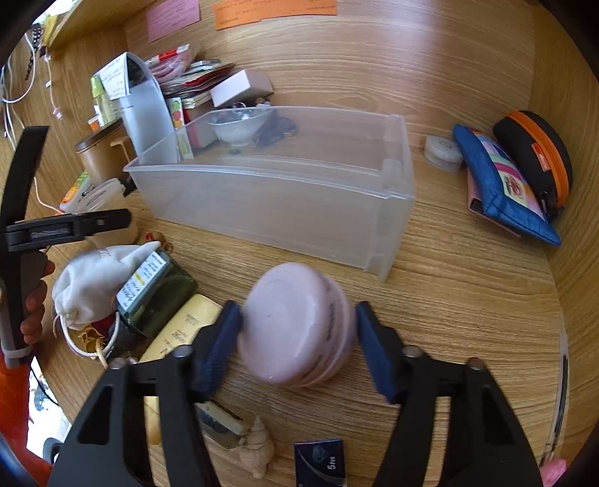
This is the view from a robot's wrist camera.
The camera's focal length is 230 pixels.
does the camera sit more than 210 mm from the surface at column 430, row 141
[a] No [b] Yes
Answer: [b] Yes
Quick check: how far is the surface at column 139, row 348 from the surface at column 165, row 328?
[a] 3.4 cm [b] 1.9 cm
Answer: [a] 3.4 cm
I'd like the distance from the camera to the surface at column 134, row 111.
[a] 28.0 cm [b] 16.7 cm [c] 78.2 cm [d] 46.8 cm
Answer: [a] 28.0 cm
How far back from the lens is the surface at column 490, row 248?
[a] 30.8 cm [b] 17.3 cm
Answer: [b] 17.3 cm
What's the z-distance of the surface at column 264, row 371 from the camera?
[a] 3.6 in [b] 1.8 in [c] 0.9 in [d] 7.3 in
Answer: [a] 3.6 in
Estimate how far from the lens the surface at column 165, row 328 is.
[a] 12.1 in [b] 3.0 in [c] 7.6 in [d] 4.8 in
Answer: [d] 4.8 in
